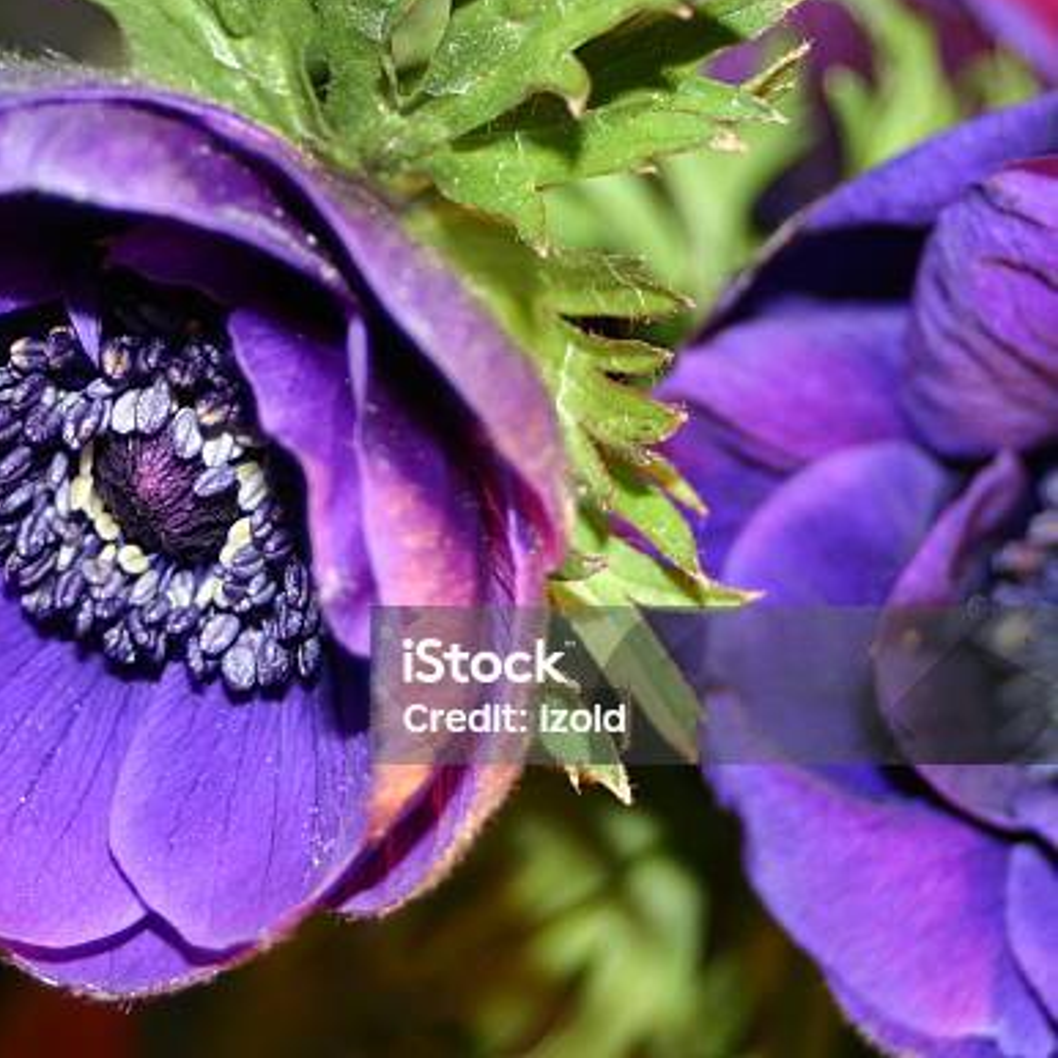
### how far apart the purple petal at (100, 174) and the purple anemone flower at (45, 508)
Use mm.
41 mm.

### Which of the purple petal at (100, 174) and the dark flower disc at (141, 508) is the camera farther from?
The dark flower disc.

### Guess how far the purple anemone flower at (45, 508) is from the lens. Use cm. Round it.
21 cm.

